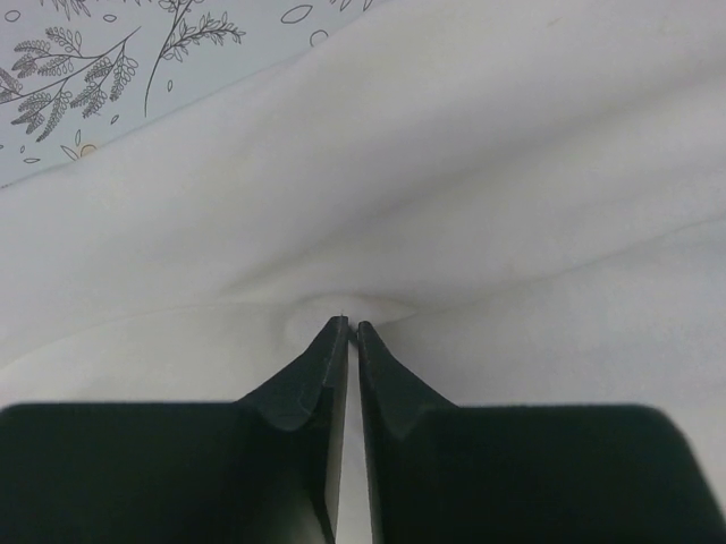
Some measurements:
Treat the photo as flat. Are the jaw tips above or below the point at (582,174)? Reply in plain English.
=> The jaw tips appear below the point at (582,174) in the photo.
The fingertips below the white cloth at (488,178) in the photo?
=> Yes.
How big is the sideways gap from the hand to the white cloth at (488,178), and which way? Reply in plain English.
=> It's 44mm right.
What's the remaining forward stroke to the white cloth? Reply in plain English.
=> About 32mm along the axis.
